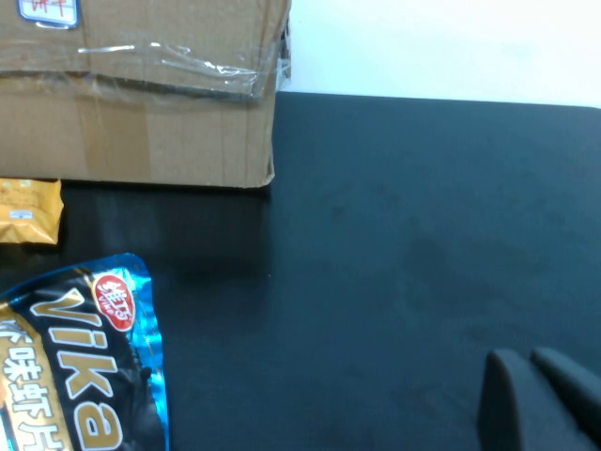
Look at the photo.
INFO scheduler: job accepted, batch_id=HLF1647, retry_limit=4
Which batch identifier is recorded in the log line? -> The recorded batch identifier is HLF1647.
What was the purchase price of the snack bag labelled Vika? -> The photo does not show its price.
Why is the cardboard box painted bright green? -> It is not green; it is brown.
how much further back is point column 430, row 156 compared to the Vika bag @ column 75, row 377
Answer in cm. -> about 23.1 cm
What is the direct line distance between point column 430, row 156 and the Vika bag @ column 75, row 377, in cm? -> about 36.1 cm
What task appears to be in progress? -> The gripper appears to be positioned to handle packaged items on a dark surface, perhaps to pick or sort them.
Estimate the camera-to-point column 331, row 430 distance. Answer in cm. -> about 30.5 cm
